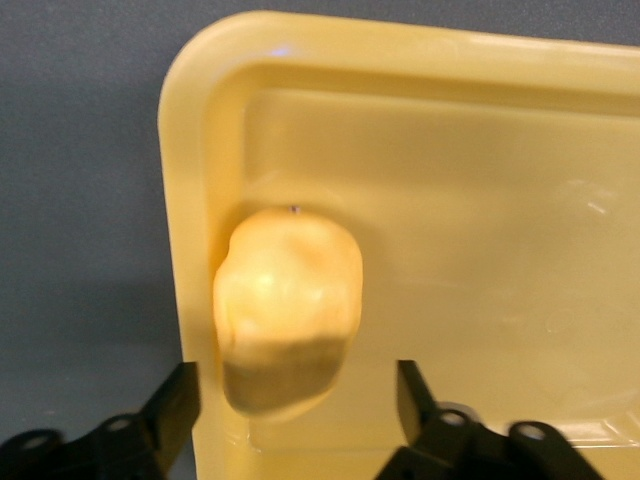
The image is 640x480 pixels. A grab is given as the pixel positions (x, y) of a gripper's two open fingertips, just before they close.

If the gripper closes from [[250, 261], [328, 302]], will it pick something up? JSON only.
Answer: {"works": false, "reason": "too_narrow"}

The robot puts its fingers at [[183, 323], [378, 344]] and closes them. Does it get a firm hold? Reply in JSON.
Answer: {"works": true}

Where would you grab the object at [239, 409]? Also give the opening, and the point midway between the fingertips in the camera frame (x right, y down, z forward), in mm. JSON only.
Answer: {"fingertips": [[199, 304], [379, 299]], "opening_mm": 77, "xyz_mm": [-14, 25, 167]}

